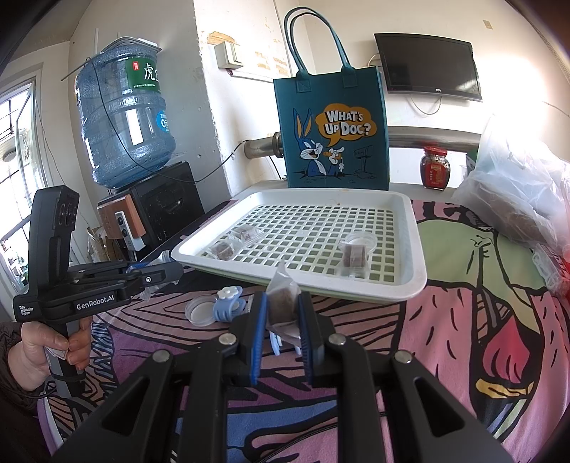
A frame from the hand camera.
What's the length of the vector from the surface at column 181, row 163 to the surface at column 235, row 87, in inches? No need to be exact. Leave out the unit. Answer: 12
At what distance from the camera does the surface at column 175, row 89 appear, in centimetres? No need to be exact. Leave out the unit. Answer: 49
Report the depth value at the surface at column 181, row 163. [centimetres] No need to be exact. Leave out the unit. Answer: 55
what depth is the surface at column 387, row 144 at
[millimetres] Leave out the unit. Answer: 404
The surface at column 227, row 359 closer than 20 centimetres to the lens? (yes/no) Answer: yes
